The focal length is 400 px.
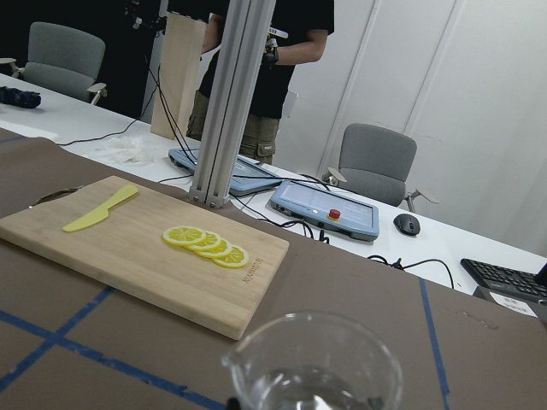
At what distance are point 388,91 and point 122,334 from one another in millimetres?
2302

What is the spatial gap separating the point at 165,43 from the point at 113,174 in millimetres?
712

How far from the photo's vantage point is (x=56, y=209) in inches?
21.11

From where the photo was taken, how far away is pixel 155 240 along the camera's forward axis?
1.754 feet

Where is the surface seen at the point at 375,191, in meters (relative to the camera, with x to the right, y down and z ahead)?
(0.547, -0.065, 2.141)

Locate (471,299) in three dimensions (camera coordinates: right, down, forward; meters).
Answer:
(0.334, 0.163, 0.670)

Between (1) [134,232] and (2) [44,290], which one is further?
(1) [134,232]

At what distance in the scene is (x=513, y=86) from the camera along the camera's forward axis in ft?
7.340

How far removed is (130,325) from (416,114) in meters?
2.317

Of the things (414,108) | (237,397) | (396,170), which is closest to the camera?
(237,397)

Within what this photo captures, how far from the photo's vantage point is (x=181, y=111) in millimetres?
1361

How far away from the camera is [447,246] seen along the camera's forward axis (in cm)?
114.9

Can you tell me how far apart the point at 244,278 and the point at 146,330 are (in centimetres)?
14.2

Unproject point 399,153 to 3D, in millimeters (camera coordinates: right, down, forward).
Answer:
(685, -276, 2166)

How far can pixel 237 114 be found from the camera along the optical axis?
64.2 cm

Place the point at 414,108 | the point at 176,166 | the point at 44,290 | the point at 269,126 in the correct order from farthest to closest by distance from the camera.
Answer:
the point at 414,108, the point at 269,126, the point at 176,166, the point at 44,290

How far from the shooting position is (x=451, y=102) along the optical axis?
233.1 cm

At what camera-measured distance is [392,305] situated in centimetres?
58.7

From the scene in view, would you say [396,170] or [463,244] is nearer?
[463,244]

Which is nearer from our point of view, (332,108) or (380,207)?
(380,207)

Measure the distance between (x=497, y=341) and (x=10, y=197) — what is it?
73.6cm

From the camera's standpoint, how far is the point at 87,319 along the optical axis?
401 millimetres

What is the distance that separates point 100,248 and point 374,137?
1846 mm
